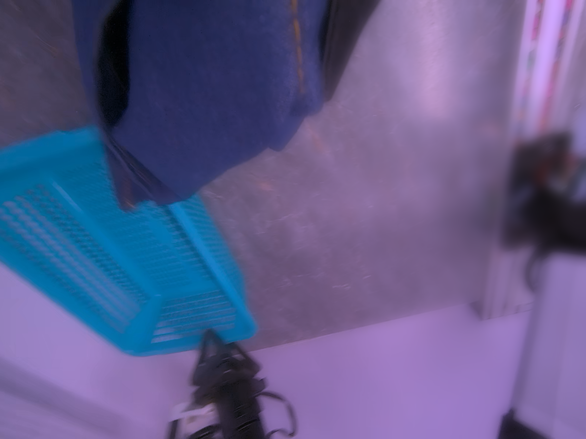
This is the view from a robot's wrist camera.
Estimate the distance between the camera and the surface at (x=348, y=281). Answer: 0.489 m
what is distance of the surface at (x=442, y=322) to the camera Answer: 0.582 m
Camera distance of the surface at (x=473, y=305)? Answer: 0.586 m
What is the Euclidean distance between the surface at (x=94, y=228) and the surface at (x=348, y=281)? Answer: 0.448 m
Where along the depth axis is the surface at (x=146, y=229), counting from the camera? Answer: 0.417 m
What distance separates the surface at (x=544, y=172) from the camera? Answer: 0.341 m
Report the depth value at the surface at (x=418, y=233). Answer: 0.422 m
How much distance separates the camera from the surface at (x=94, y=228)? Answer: 0.413 m
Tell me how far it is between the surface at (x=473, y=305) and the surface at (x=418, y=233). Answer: 0.334 m
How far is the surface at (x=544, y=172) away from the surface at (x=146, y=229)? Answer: 0.618 m
